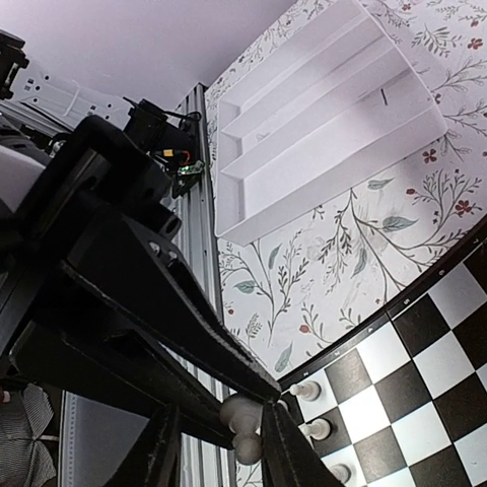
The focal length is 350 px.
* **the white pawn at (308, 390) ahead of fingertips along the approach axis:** 0.103 metres.
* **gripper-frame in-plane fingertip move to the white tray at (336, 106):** 0.132 metres to the right and 0.075 metres up.
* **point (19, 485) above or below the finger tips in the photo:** Below.
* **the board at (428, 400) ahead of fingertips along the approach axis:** 0.049 metres.
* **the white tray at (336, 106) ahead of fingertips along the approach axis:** 0.307 metres.
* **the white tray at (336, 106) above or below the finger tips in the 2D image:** Above.
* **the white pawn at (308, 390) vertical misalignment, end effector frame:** 0.112 metres down.
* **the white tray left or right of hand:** Right.
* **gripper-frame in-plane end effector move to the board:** 0.131 metres to the right and 0.074 metres down.
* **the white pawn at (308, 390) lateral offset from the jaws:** 0.069 metres to the right.
